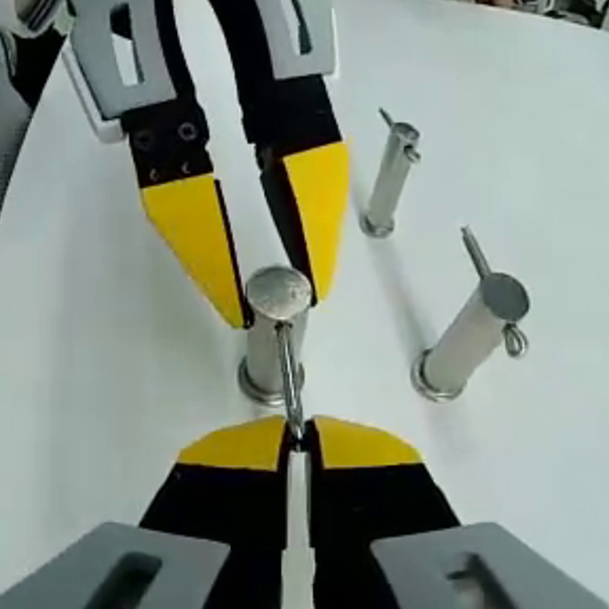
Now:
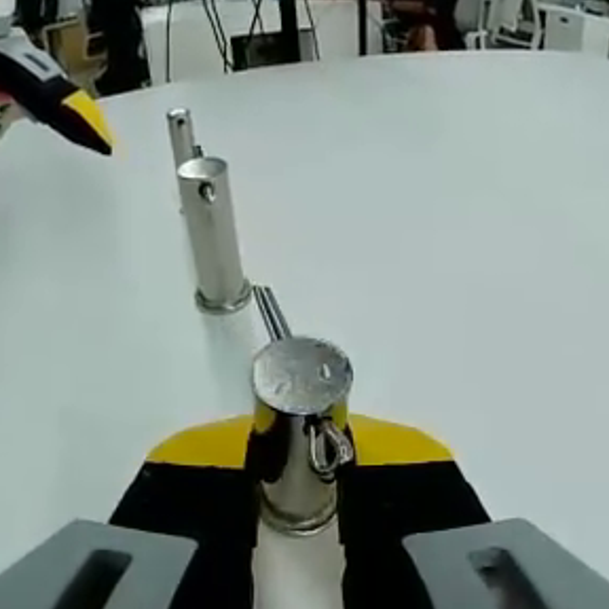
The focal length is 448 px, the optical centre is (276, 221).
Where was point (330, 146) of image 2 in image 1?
[491, 148]
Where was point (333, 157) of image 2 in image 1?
[498, 167]
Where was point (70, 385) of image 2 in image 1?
hidden
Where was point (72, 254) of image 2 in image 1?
hidden
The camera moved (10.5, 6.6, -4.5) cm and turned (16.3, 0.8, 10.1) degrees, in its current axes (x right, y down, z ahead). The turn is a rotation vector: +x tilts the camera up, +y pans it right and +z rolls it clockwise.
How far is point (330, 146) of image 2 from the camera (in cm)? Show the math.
Match in image 1: (491, 148)
Lens distortion: too large to triangulate
Estimated depth ≈ 35.2 cm
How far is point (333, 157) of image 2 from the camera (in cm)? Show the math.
Match in image 1: (498, 167)
Lens distortion: too large to triangulate
Estimated depth ≈ 33.3 cm
